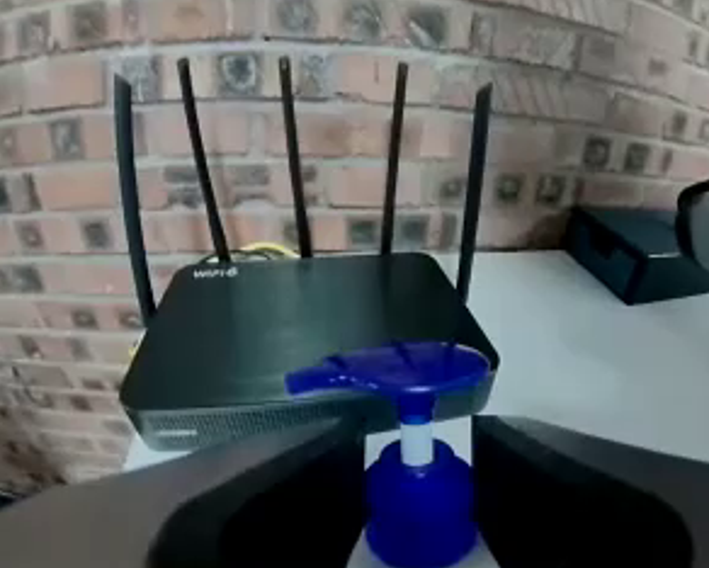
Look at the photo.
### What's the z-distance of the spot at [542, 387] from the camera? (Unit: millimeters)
266

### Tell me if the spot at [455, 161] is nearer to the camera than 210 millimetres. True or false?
false

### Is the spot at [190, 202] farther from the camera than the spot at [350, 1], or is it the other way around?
spot at [190, 202]

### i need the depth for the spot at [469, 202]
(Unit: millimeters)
289

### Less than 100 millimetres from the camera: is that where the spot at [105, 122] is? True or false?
false

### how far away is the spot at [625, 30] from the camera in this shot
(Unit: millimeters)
311

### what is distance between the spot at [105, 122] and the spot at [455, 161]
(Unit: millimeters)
395

